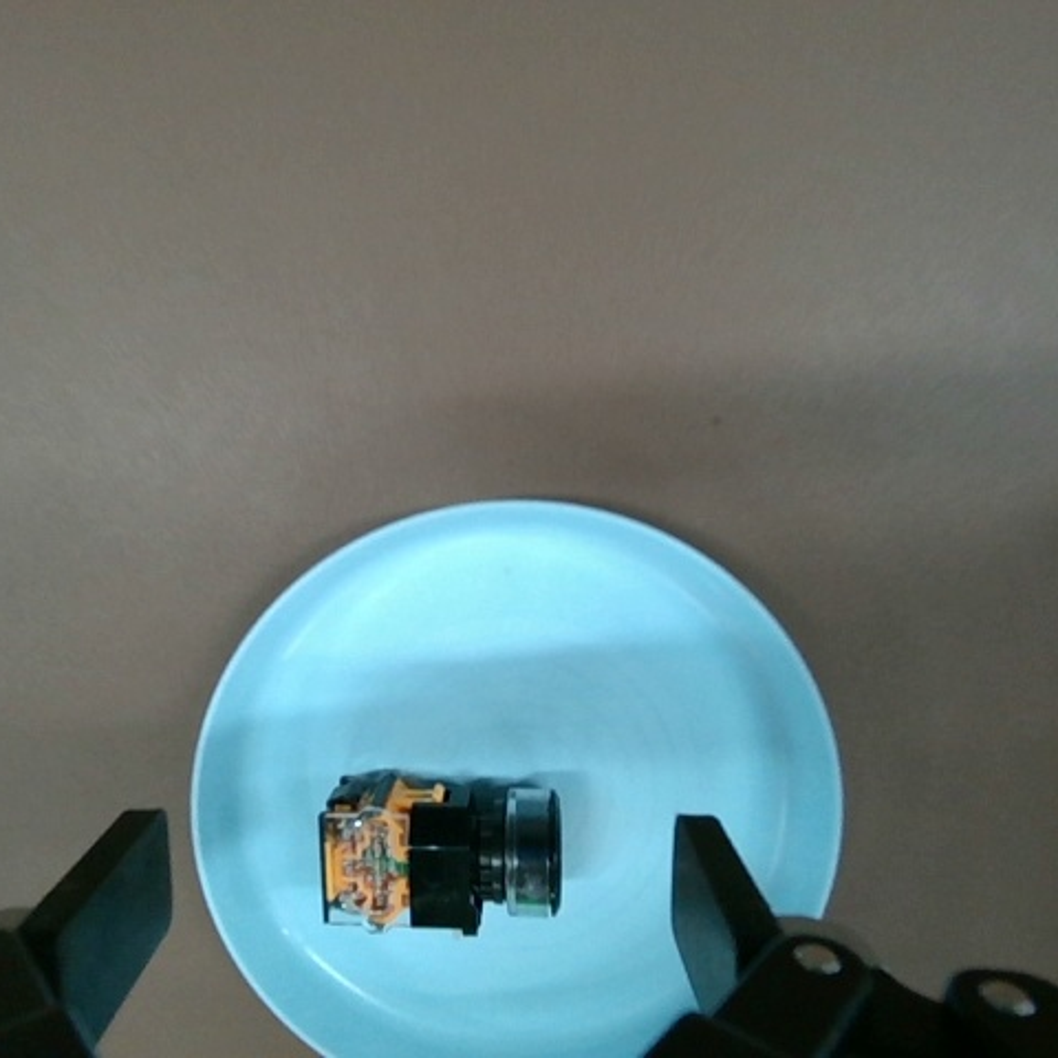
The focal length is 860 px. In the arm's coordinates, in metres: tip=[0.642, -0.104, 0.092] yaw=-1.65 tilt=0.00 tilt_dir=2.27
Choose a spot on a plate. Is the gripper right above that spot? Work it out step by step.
Plate: at (512, 620)
Spot straight below the gripper: (441, 718)
Gap right in the picture ≈ 0.022 m
Gap up in the picture ≈ 0.029 m
Picture right, in the arm's axes = (cos(yaw), sin(yaw)) = (cos(-1.65), sin(-1.65)) = (-0.079, -0.997)
Picture up, in the arm's axes = (-sin(yaw), cos(yaw)) = (0.997, -0.079)
Move = gap right × picture right + gap up × picture up = 0.022 × (-0.079, -0.997) + 0.029 × (0.997, -0.079) = (0.027, -0.024) m
Target = tip + move = (0.642, -0.104) + (0.027, -0.024) = (0.669, -0.128) m
Length of the move = √(0.027² + (-0.024)²) = 0.036 m
Lined up (within 0.02 m)? 0.036 ≥ 0.02, so no
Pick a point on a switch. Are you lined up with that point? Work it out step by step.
Switch: at (435, 851)
Spot straight below the gripper: (441, 718)
Gap right in the picture ≈ -0.001 m
Gap up in the picture ≈ -0.029 m
Picture right, in the arm's axes = (cos(yaw), sin(yaw)) = (cos(-1.65), sin(-1.65)) = (-0.079, -0.997)
Picture up, in the arm's axes = (-sin(yaw), cos(yaw)) = (0.997, -0.079)
Move = gap right × picture right + gap up × picture up = -0.001 × (-0.079, -0.997) + (-0.029) × (0.997, -0.079) = (-0.029, 0.003) m
Target = tip + move = (0.642, -0.104) + (-0.029, 0.003) = (0.613, -0.101) m
Length of the move = √((-0.029)² + 0.003²) = 0.029 m
Lined up (within 0.02 m)? 0.029 ≥ 0.02, so no
